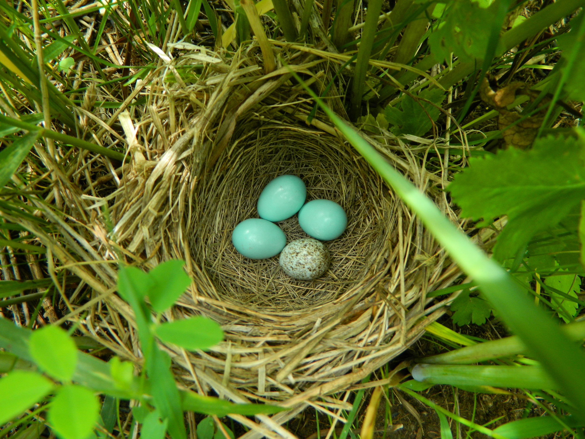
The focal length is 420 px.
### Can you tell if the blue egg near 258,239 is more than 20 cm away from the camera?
no

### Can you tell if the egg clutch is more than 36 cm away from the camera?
no

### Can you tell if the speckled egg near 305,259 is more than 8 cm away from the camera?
yes

